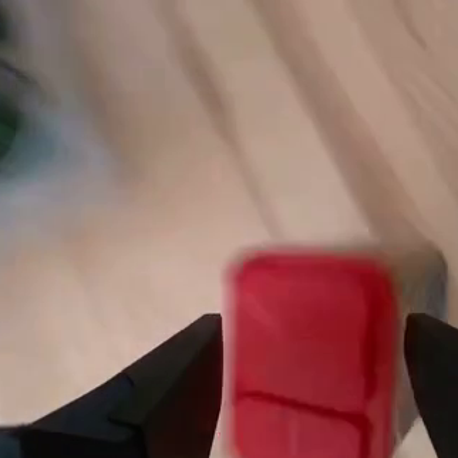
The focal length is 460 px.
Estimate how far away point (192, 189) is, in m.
0.25
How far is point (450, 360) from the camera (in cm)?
8.3
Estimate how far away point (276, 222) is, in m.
0.24
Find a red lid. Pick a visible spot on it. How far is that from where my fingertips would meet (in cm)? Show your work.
Where the fingertips would meet: pixel (312, 341), depth ≈ 11.0 cm
Red lid: pixel (315, 317), depth ≈ 11.7 cm
Ahead = object depth − fingertip depth = 11.7 − 11.0 = 0.7 cm
Right of the fingertips ≈ 0.1 cm
Down from the fingertips ≈ -0.5 cm
Straight-line distance = √(ahead² + right² + down²) = √(0.7² + 0.1² + (-0.5)²) = 0.9 cm
